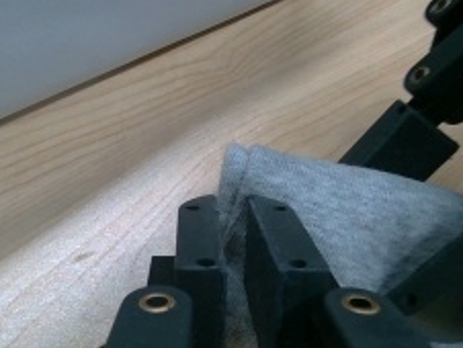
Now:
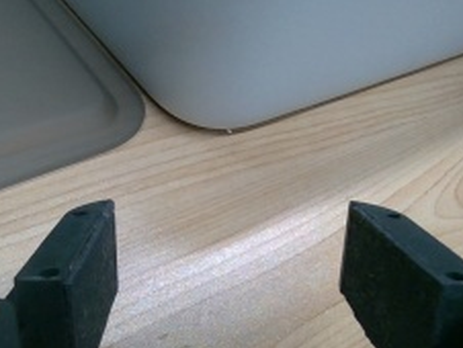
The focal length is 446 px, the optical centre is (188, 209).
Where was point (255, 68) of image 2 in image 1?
out of view
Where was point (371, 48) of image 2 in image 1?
out of view
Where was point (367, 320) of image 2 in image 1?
on the gripper
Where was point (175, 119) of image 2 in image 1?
out of view
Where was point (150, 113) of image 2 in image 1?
out of view
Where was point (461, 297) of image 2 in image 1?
on the gripper
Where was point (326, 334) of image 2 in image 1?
out of view
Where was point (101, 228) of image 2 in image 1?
on the gripper
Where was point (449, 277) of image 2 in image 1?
on the gripper
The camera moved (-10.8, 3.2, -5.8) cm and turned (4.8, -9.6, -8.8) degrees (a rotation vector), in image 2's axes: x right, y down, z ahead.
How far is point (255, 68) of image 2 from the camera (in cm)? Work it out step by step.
Match in image 1: out of view, so can't triangulate
Estimated depth ~ 15.3 cm
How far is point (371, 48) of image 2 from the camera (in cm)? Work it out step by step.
Match in image 1: out of view, so can't triangulate
Estimated depth ~ 18.8 cm
